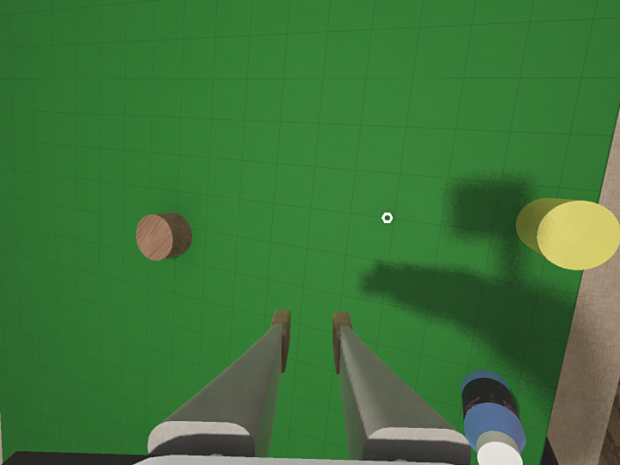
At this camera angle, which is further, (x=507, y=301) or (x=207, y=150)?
(x=207, y=150)

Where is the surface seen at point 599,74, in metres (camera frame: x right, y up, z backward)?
(0.239, 0.130, -0.292)

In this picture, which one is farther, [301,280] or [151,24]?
[151,24]

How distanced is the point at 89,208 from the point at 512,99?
0.55 metres

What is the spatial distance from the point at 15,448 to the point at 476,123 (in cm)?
91.6

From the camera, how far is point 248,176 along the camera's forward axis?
41.8 centimetres

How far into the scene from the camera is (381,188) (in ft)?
1.20

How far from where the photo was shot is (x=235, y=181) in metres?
0.42

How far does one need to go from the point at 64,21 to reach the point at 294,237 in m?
0.45

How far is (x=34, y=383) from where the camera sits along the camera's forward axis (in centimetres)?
61.0

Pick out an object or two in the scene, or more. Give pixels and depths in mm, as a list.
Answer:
- bottle (492, 419): 282 mm
- cylinder (569, 232): 245 mm
- nut (389, 214): 360 mm

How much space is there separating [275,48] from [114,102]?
0.800 ft

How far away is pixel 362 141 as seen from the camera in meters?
0.37

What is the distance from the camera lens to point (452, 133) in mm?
336

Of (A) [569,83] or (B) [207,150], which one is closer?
(A) [569,83]

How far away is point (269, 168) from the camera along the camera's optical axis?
16.03 inches

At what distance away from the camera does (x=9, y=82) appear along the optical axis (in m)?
0.54

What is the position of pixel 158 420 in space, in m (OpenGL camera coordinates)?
(-0.220, -0.274, -0.515)
